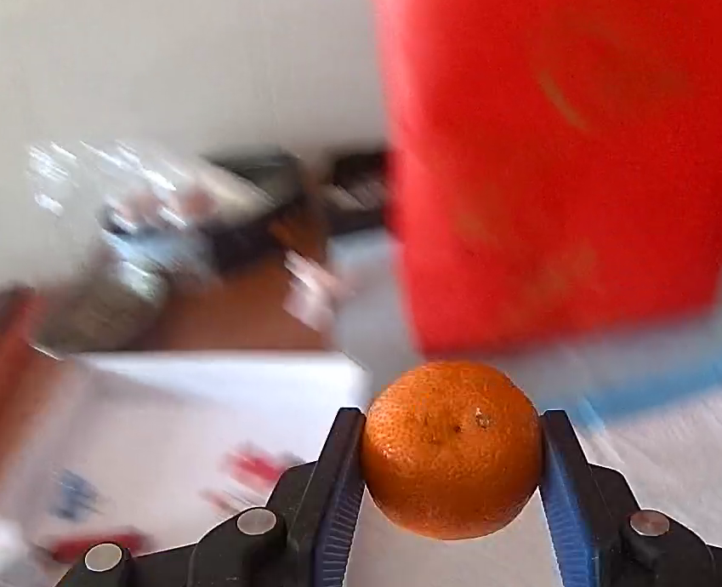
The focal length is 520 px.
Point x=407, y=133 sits 30.1 cm from the camera.
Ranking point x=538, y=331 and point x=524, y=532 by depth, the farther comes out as point x=538, y=331.
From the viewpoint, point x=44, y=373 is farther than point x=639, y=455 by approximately 16.2 cm.
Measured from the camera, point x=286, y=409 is 38.2 cm away.
